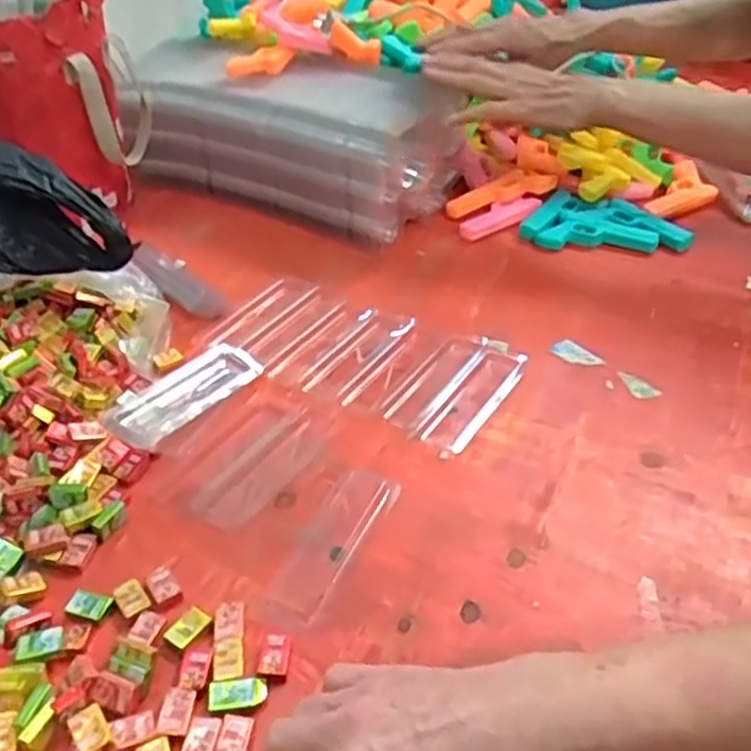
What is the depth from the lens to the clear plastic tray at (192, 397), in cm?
61.1
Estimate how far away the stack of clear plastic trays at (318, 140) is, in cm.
88.8
